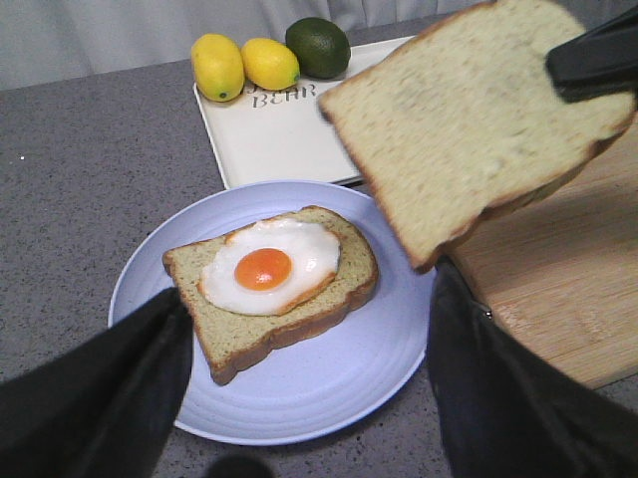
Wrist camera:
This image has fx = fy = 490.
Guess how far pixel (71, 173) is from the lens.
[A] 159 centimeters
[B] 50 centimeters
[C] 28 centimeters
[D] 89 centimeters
B
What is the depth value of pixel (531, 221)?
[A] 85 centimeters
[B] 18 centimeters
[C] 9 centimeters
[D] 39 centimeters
D
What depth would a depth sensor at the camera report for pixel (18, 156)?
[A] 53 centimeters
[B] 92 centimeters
A
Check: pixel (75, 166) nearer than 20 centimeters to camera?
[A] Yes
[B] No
B
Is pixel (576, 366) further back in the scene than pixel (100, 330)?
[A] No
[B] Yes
A
